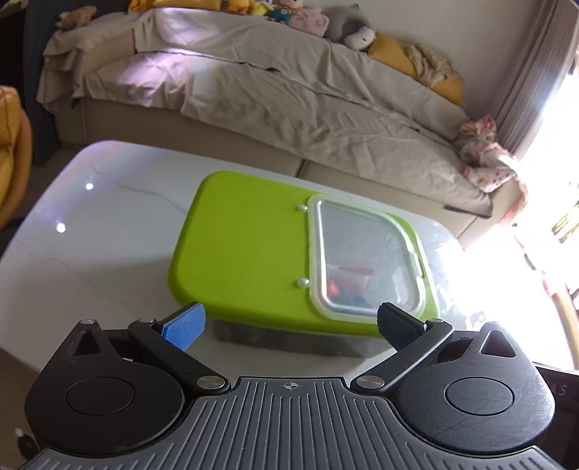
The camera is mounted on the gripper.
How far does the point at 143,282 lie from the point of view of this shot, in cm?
Roughly 39.0 cm.
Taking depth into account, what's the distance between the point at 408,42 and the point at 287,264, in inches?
Around 68.1 in, point to point.
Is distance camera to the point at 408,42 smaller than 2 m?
yes
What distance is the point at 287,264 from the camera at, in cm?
Roughly 31.9 cm from the viewpoint.
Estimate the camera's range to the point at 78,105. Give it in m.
Close to 0.816 m.
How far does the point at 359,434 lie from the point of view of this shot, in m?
The point at 359,434 sits about 0.044 m away.
